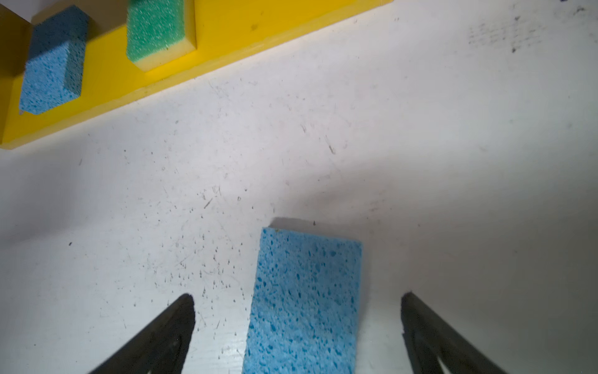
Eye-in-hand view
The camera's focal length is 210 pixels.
Q1. Picture the gripper moving 300 millimeters forward the way it points: would its fingertips end up past the bright green sponge seen at [160, 21]? Answer yes or no.
A1. Yes.

Q2. Across the image, toward the blue sponge seen at [302, 335], which way does the bright green sponge seen at [160, 21] need to go? Left or right?
A2. right

Q3. Using the bright green sponge seen at [160, 21] as the anchor, which vertical direction in the image is the blue sponge seen at [302, 335]? Answer up or down.
A3. down

Q4. Measured from the camera, is the blue sponge seen at [302, 335] farther or closer than the bright green sponge seen at [160, 21]?
A4. closer

